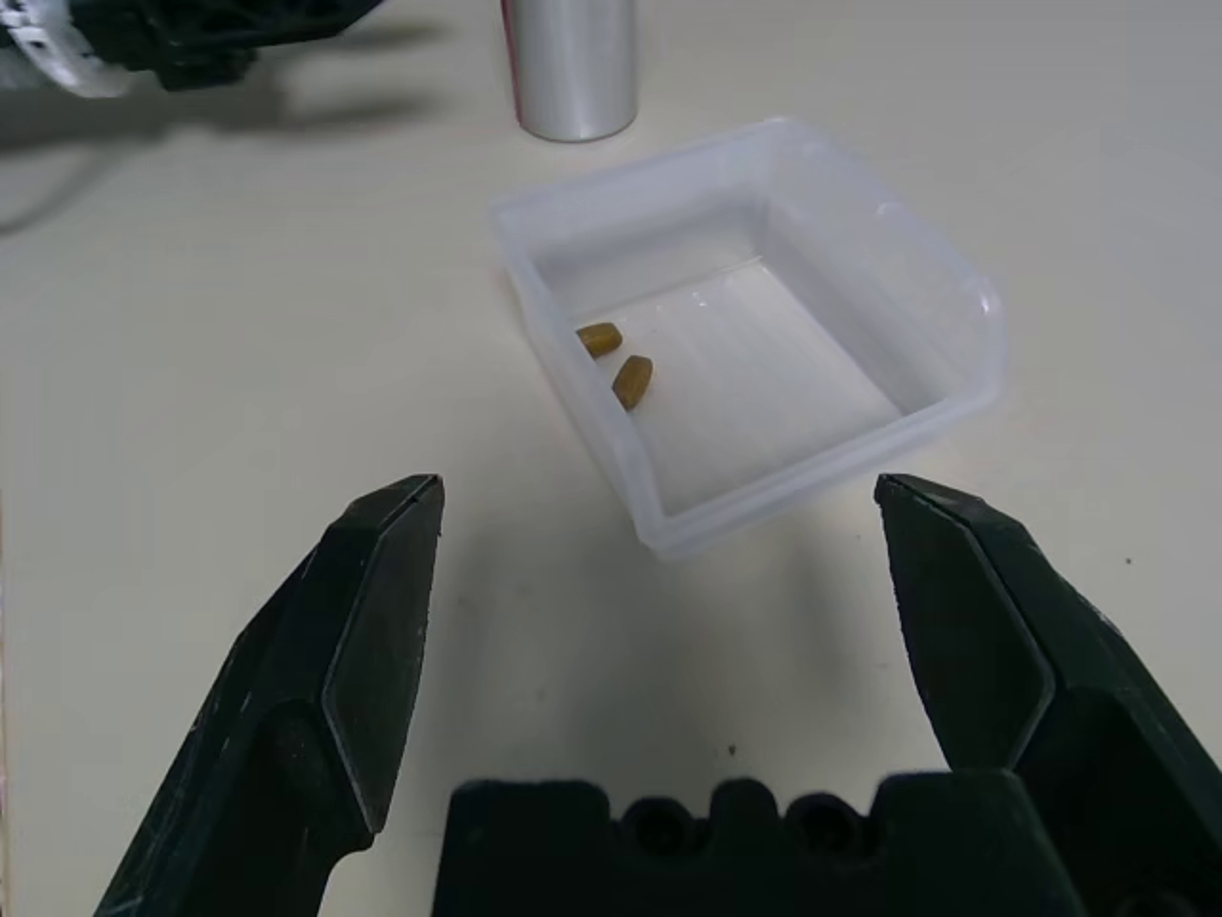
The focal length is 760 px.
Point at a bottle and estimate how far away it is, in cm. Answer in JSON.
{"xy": [569, 46], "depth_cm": 29.0}
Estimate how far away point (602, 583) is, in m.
0.190
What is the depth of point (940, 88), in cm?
32.3
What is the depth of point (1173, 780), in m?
0.066
